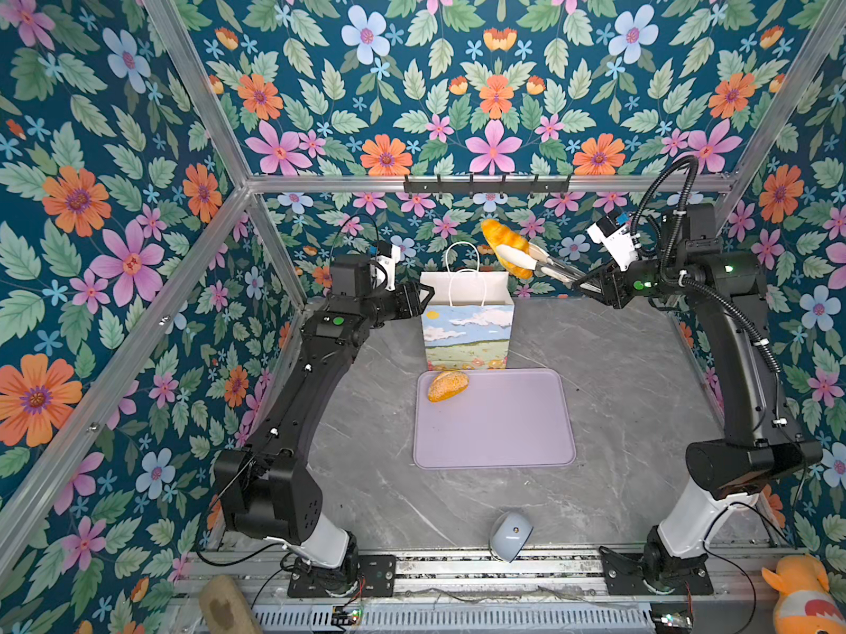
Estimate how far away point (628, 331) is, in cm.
114.9
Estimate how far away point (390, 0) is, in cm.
68.8
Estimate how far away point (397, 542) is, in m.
0.805
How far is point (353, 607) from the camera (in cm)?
73.9
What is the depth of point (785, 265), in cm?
82.8
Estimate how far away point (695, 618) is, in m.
0.708
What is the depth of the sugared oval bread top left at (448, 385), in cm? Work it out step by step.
Real size ≈ 11.2 cm
Endpoints: (428, 395), (467, 375)
Apparent size = √((467 − 428)² + (395 − 375)²) = 44 px
Focal length ≈ 390 px
Depth = focal length × real size / apparent size = 390 × 11.2 / 44 = 99.3 cm
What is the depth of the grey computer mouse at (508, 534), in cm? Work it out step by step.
Real size ≈ 8.5 cm
Endpoints: (497, 554), (519, 513)
Apparent size = √((519 − 497)² + (554 − 513)²) = 47 px
Depth = focal length × real size / apparent size = 390 × 8.5 / 47 = 70.5 cm
